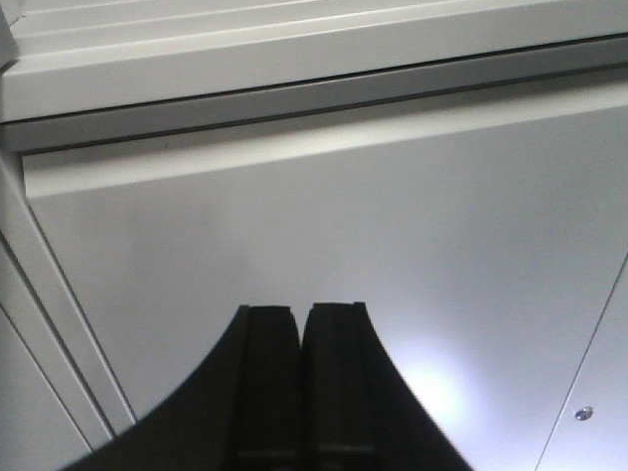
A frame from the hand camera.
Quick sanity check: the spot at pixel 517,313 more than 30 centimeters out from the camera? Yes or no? yes
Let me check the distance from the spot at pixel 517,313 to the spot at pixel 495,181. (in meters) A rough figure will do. about 0.15 meters
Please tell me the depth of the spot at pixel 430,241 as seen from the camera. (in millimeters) about 358 millimeters
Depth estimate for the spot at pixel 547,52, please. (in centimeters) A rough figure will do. about 28 centimeters
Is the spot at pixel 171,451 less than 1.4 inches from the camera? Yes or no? no
